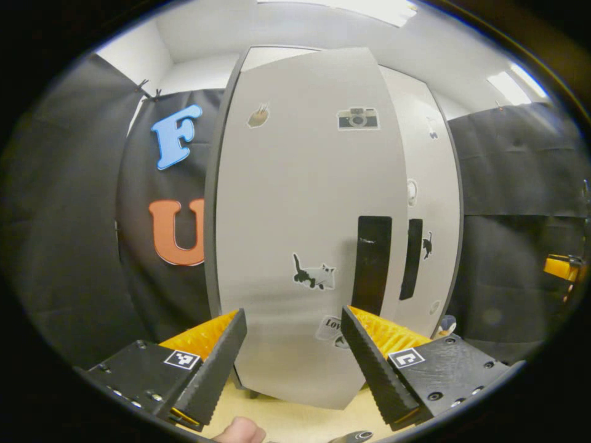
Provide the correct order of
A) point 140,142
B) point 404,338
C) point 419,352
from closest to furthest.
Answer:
point 419,352 < point 404,338 < point 140,142

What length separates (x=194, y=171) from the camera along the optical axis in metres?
0.744

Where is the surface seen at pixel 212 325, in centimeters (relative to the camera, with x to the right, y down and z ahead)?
(-5.6, 7.9, 10.7)

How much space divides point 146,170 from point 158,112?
0.358 m

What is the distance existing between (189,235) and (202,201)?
6.89 inches

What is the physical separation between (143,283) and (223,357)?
92.0cm

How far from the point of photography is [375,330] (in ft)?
0.321

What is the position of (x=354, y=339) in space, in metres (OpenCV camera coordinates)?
(0.039, 0.089, 0.104)

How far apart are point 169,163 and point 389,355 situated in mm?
949

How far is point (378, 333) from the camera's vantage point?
9.3cm

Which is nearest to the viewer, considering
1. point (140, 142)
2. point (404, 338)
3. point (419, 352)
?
point (419, 352)

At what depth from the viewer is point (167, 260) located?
712mm

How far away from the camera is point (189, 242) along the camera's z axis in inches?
29.37

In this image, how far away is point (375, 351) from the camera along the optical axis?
7.3 cm

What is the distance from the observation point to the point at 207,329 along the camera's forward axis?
0.099 meters

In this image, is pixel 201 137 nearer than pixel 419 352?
No

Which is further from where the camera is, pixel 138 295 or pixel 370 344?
pixel 138 295

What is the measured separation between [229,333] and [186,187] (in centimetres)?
80.3

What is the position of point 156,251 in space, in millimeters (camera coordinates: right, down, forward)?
(-606, 147, 695)

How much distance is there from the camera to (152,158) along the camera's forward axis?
0.674 metres

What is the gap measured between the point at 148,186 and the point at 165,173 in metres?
0.108

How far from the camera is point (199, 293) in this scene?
750 mm

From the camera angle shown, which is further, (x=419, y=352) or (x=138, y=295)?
(x=138, y=295)
